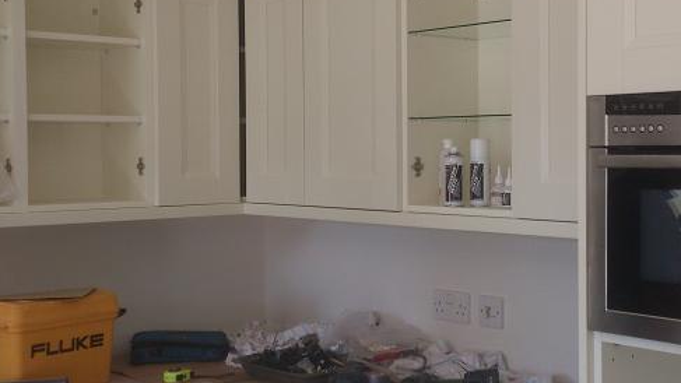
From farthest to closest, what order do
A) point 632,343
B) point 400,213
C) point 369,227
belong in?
1. point 369,227
2. point 400,213
3. point 632,343

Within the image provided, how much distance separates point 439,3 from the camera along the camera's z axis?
292cm

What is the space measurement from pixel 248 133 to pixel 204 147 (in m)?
0.15

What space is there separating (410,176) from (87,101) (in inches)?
47.8

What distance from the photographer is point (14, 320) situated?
9.83 ft

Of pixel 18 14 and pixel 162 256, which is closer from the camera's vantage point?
pixel 18 14

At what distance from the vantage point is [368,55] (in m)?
2.99

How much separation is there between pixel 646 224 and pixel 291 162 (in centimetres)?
150

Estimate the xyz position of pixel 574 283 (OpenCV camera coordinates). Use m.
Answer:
(0.66, 0.26, 2.95)

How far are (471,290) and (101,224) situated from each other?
131cm

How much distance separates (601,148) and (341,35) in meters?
1.21

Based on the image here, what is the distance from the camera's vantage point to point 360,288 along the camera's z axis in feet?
12.1

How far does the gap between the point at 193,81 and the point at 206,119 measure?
129 millimetres

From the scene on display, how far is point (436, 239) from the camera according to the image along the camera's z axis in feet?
11.0

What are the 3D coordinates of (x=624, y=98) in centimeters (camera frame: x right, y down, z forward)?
(55, -18, 200)

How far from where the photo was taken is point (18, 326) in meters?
3.00

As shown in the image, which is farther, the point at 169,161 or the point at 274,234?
the point at 274,234

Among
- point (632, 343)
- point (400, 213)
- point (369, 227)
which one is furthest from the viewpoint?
point (369, 227)

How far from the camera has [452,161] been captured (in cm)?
282

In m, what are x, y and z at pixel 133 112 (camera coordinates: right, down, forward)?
(-0.66, -0.25, 3.35)

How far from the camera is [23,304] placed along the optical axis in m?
3.03

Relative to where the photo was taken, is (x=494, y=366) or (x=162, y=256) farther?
(x=162, y=256)

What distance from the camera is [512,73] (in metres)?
2.59
